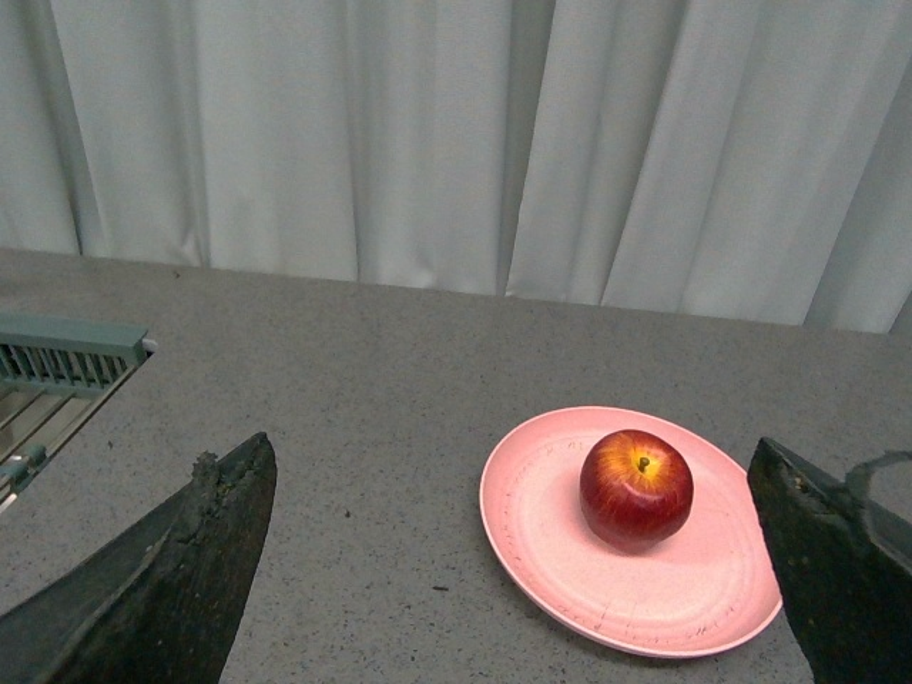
(1) How do I get my jaws over to the apple? Need all three directions. Answer in meters.
Solution: right: 0.113, down: 0.205 and forward: 0.205
